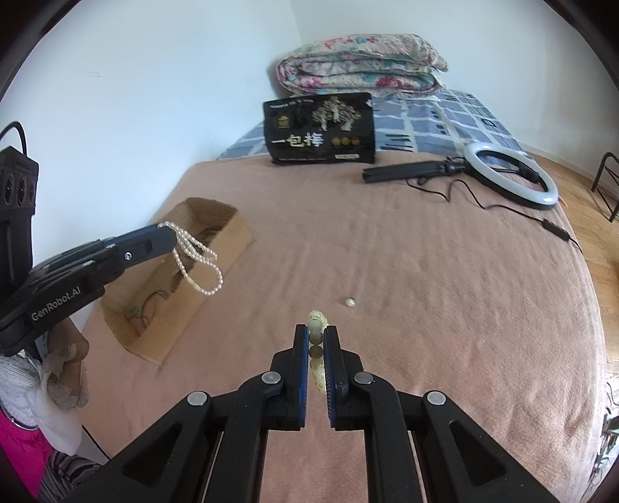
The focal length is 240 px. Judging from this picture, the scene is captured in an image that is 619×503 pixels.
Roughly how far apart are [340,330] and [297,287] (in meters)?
0.081

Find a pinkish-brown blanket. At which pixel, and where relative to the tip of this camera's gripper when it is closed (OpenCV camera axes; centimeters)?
[445, 290], offset (16.2, -1.0, 12.6)

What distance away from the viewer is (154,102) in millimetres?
422

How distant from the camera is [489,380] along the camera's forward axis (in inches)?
7.02

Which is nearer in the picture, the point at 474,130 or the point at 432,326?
the point at 432,326

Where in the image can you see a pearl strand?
(199, 257)

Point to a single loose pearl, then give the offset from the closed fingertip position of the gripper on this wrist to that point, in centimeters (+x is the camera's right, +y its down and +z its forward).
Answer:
(350,302), offset (4.5, 0.3, 14.5)

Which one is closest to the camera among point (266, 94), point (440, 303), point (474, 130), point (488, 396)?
point (488, 396)

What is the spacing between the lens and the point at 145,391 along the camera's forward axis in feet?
0.812

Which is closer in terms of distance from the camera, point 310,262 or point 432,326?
point 432,326

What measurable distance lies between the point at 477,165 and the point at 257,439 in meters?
0.526

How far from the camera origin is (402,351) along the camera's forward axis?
0.227 meters

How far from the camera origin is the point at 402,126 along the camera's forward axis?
59.6 cm

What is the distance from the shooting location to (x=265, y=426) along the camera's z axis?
0.198ft

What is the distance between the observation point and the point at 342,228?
351 millimetres

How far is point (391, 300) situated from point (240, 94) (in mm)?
920

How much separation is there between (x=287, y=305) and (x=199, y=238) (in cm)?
22.4

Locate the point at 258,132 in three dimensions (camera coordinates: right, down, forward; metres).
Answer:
(-0.197, -0.511, 0.771)

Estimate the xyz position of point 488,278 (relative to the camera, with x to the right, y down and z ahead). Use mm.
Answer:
(232, 12, 248)

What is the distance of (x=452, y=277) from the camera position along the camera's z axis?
263 mm
